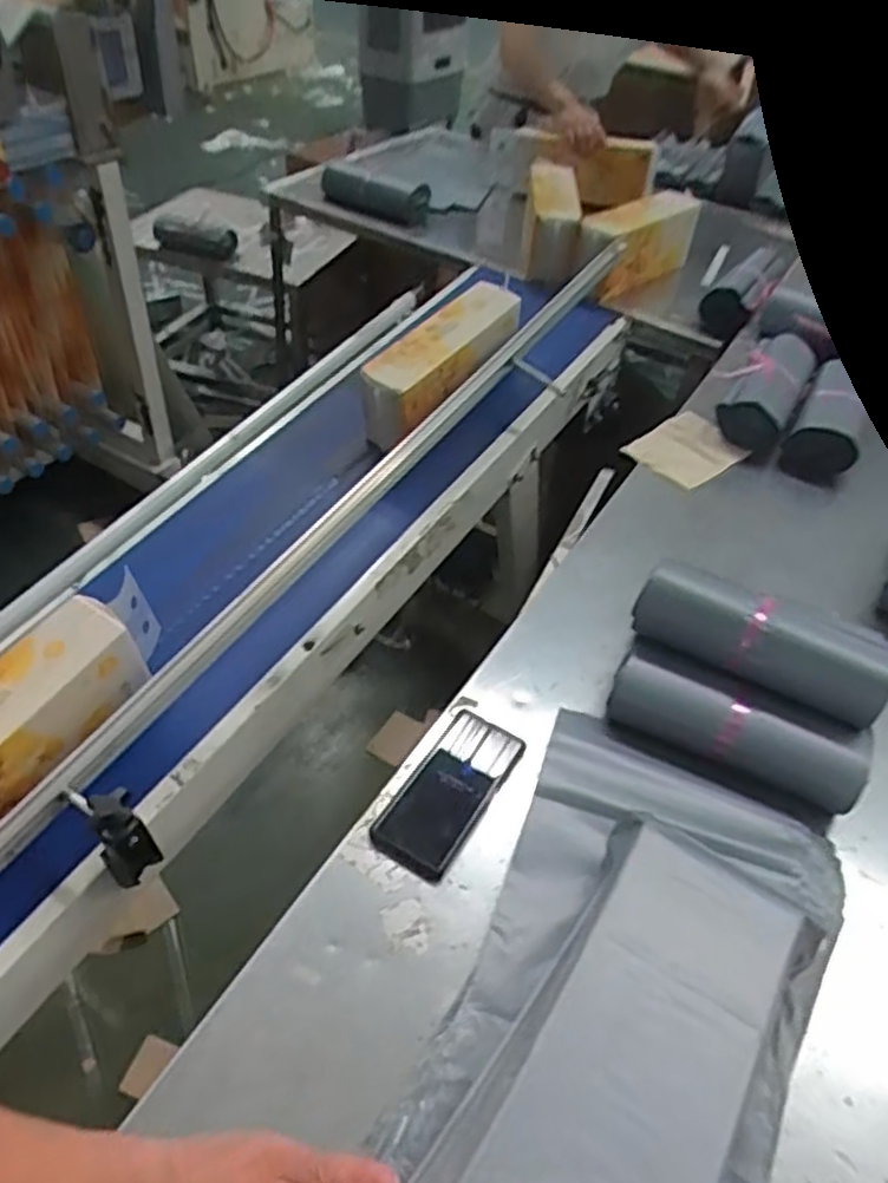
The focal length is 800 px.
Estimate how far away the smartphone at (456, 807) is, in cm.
74.3
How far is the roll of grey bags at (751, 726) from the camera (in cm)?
76.6
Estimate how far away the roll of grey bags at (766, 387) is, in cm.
124.4
